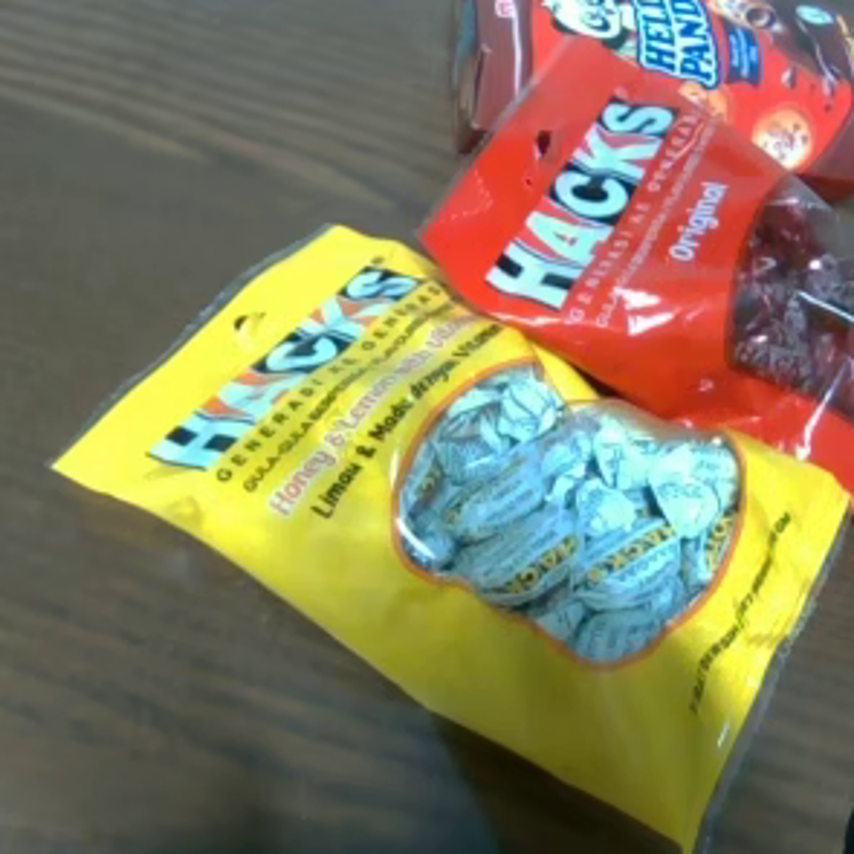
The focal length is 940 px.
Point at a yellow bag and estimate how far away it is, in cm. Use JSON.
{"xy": [557, 554], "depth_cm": 18.9}
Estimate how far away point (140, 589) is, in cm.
21.1
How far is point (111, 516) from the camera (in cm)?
22.1
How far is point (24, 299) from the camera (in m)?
0.252
